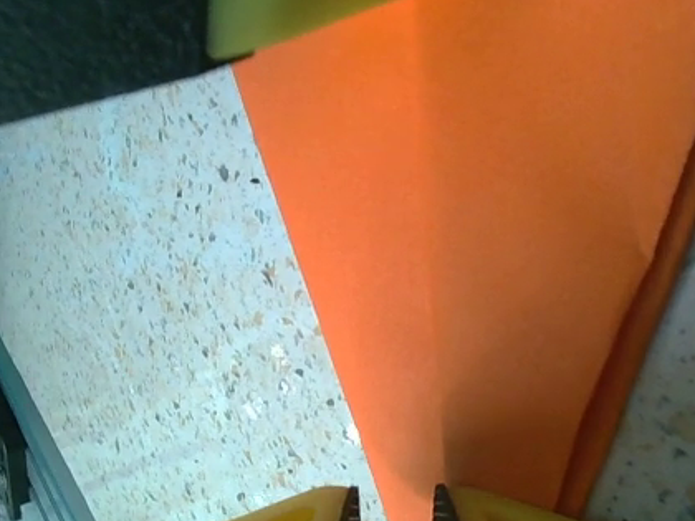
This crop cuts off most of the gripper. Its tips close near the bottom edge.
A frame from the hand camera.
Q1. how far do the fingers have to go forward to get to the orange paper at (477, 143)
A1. 1.2 centimeters

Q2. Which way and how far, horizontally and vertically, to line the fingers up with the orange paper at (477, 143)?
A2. 1.0 centimeters to the right / 5.1 centimeters up

